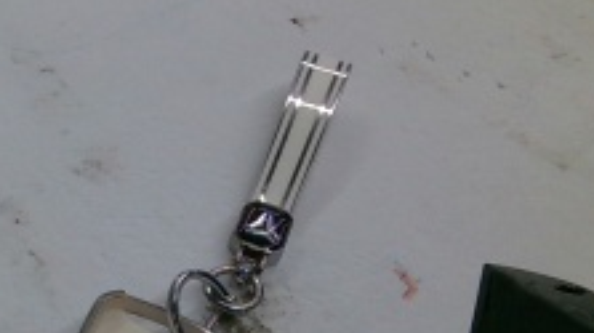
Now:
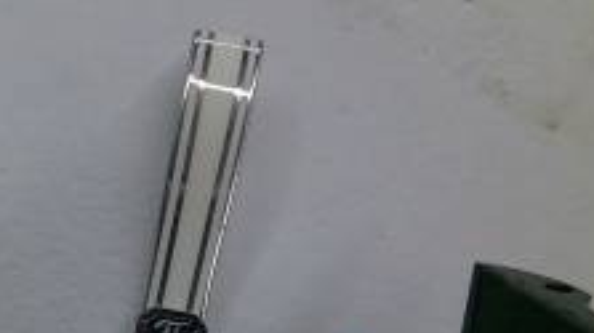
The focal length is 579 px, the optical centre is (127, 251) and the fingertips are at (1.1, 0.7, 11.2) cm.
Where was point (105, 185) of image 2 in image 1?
[226, 139]
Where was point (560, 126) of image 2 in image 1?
[569, 168]
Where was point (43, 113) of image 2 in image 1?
[188, 93]
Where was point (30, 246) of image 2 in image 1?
[168, 162]
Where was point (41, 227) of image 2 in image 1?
[177, 153]
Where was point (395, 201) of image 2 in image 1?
[438, 187]
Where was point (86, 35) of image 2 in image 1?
[224, 59]
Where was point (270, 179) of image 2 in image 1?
[345, 158]
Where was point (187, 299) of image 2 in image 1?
[281, 201]
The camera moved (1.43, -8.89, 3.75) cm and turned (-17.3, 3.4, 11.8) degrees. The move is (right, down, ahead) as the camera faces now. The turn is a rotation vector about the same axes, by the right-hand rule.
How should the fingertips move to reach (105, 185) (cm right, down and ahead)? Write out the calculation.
Match in image 1: (226, 139)
Lens distortion: small
With the camera's turn undone = (226, 139) rotated by (17.3, -3.4, -11.8) degrees = (153, -74)
Parallax in y = -74 - 185 = -259 px
Pixels from centre = -74 - 251 = -325 px
Depth = (focal length * move down - pixels from centre * move ahead) / parallax = (579 * (-8.89) - (-325) * 3.75) / (-259) = (-5147.31 - (-1218.75)) / (-259) = -3928.56 / (-259) = 15.2 cm
Right of the camera = (x - centre x) * depth / focal length = (105 - 127) * 15.2 / 579 = -0.6 cm
Down from the camera = (y - centre y) * depth / focal length = (185 - 251) * 15.2 / 579 = -1.7 cm
Offset = (right, down, depth) - fingertips = (-0.6, -1.7, 15.2) - (1.1, 0.7, 11.2) = (-1.7, -2.4, 4.0) cm
Between the fingers? no
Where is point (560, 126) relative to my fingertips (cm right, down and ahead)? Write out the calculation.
Match in image 1: (569, 168)
Lens distortion: small
With the camera's turn undone = (569, 168) rotated by (17.3, -3.4, -11.8) degrees = (519, -112)
Parallax in y = -112 - 126 = -238 px
Pixels from centre = -112 - 251 = -363 px
Depth = (focal length * move down - pixels from centre * move ahead) / parallax = (579 * (-8.89) - (-363) * 3.75) / (-238) = (-5147.31 - (-1361.25)) / (-238) = -3786.06 / (-238) = 15.9 cm
Right of the camera = (x - centre x) * depth / focal length = (560 - 127) * 15.9 / 579 = 11.9 cm
Down from the camera = (y - centre y) * depth / focal length = (126 - 251) * 15.9 / 579 = -3.4 cm
Offset = (right, down, depth) - fingertips = (11.9, -3.4, 15.9) - (1.1, 0.7, 11.2) = (10.8, -4.1, 4.7) cm
Between the fingers? no
